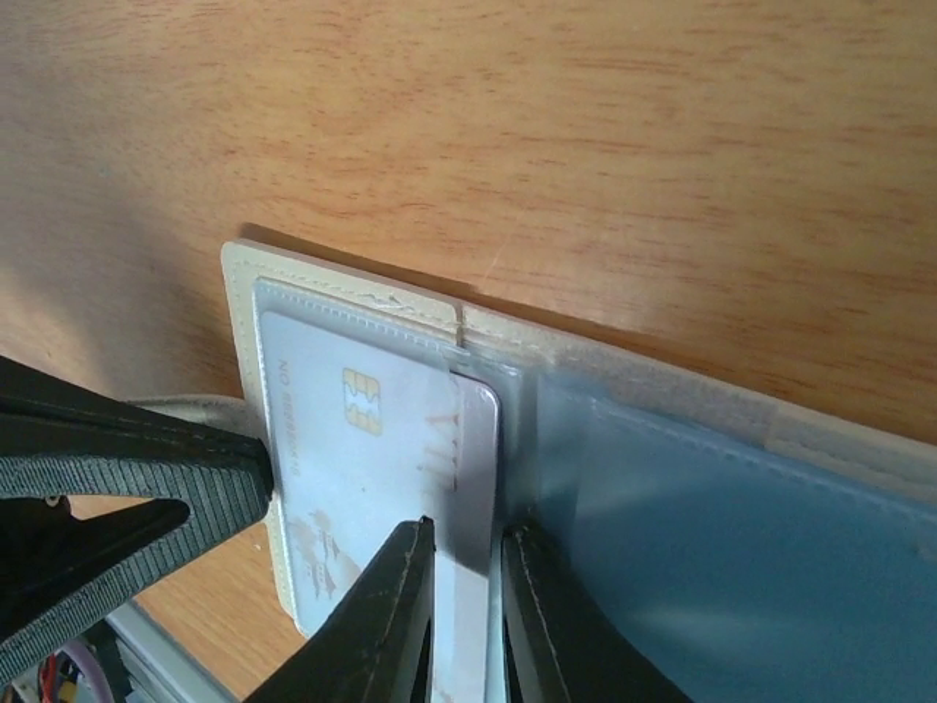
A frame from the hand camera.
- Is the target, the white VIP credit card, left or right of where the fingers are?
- Left
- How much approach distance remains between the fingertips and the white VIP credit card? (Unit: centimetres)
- 1.2 centimetres
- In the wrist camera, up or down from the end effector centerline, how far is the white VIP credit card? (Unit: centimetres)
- Up by 1.4 centimetres
